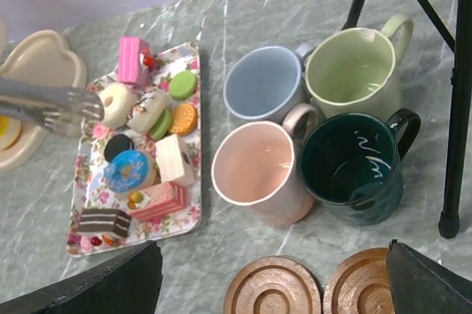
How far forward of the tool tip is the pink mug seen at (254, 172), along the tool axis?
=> Along the tool axis, the pink mug seen at (254, 172) sits beyond the tool tip by 21.6 centimetres.
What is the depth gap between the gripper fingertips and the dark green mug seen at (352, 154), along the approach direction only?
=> The forward offset of the dark green mug seen at (352, 154) from the gripper's fingertips along the approach axis is 21.1 centimetres.
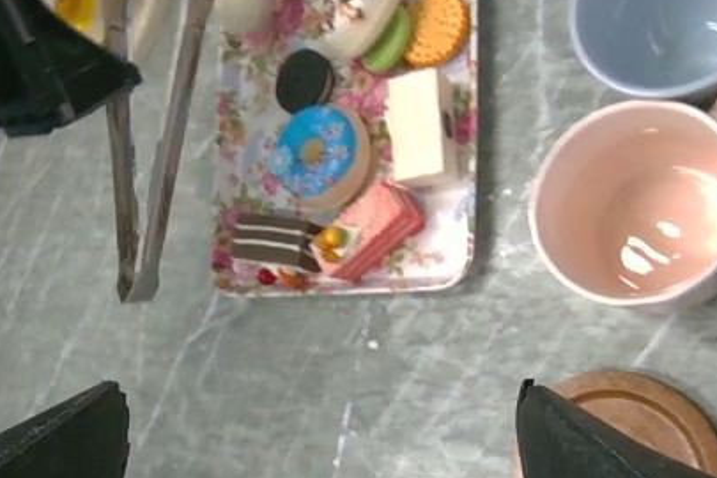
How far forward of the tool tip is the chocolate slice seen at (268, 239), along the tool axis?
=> Along the tool axis, the chocolate slice seen at (268, 239) sits beyond the tool tip by 26.4 centimetres.
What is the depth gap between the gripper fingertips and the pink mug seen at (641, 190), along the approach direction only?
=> The forward offset of the pink mug seen at (641, 190) from the gripper's fingertips along the approach axis is 20.2 centimetres.
